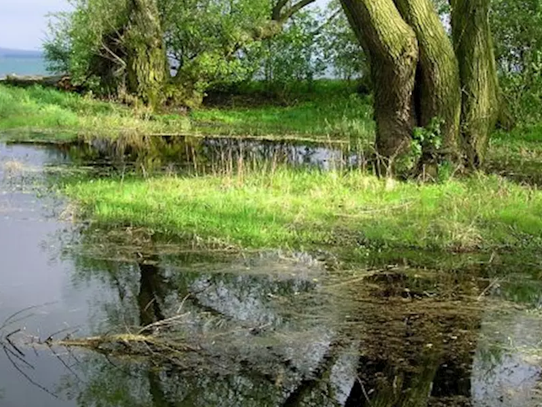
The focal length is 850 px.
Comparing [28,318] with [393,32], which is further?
[393,32]

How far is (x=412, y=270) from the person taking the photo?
7.39m

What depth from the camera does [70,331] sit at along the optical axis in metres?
5.61

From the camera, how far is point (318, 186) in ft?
34.3

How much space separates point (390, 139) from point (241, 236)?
3736mm

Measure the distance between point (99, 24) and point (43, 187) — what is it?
12828 mm

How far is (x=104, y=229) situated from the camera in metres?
8.75

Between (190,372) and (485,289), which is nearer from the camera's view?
(190,372)

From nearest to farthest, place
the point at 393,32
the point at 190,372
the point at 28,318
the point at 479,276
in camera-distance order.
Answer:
the point at 190,372 < the point at 28,318 < the point at 479,276 < the point at 393,32

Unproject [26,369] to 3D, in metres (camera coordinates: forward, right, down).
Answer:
(4.93, -1.42, 0.95)

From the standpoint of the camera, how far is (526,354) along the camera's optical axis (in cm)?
535

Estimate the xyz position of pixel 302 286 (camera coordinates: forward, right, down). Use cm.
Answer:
(681, 25, 66)

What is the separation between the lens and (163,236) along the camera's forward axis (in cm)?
847

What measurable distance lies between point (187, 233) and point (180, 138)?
33.4 feet

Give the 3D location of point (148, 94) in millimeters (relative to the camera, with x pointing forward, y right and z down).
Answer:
(23070, -3363, -2990)

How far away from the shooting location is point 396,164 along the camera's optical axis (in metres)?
11.2

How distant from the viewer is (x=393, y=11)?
10729mm

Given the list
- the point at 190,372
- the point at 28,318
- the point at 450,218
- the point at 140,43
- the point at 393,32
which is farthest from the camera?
the point at 140,43

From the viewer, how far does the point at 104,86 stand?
24.4 m

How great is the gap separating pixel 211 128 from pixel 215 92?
6.37 m

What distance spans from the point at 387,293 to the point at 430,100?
203 inches

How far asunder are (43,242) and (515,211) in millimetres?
5056

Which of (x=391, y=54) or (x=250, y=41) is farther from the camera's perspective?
(x=250, y=41)
